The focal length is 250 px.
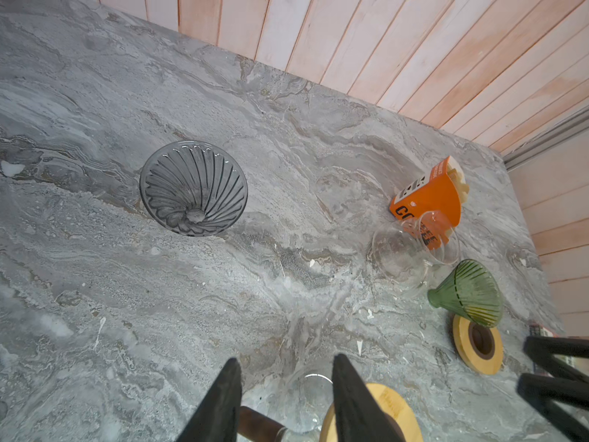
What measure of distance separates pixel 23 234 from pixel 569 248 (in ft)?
3.412

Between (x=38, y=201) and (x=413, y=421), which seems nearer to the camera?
(x=413, y=421)

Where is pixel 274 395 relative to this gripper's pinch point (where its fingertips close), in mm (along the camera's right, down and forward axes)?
(-21, 146, 204)

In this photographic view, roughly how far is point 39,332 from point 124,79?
334 millimetres

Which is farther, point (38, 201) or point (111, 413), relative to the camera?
point (38, 201)

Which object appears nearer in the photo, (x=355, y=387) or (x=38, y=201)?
(x=355, y=387)

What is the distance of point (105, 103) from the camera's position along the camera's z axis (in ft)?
1.143

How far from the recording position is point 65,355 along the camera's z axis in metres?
0.238

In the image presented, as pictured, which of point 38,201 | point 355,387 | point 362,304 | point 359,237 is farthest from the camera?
point 359,237

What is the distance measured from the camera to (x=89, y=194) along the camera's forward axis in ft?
0.980

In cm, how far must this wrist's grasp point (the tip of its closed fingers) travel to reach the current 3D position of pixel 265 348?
24.4

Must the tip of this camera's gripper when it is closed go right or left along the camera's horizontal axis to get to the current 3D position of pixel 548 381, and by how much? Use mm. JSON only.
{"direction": "right", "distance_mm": 156}

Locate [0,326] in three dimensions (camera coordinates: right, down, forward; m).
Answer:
(-0.286, 0.095, 0.228)

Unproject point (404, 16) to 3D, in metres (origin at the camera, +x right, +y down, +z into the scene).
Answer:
(0.191, -0.331, 0.446)

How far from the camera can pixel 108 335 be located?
0.843 ft

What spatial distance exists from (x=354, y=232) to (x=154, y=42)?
1.487 ft

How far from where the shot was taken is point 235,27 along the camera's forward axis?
0.447 metres

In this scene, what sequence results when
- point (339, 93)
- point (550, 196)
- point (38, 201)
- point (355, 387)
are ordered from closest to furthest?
point (355, 387), point (38, 201), point (339, 93), point (550, 196)

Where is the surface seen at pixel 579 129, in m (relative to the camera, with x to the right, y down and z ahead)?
(0.692, -0.208, 0.631)

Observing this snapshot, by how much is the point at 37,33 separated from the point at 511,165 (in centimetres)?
107.9

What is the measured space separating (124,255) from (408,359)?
42.5 cm

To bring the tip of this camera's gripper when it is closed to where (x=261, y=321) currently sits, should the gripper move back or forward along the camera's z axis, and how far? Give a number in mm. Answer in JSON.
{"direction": "forward", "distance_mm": 230}

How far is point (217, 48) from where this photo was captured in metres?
0.467

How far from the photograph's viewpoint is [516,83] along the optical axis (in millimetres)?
563

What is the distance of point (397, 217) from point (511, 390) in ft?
1.131

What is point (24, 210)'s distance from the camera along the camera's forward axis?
268 millimetres

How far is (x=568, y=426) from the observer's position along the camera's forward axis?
14.6 centimetres
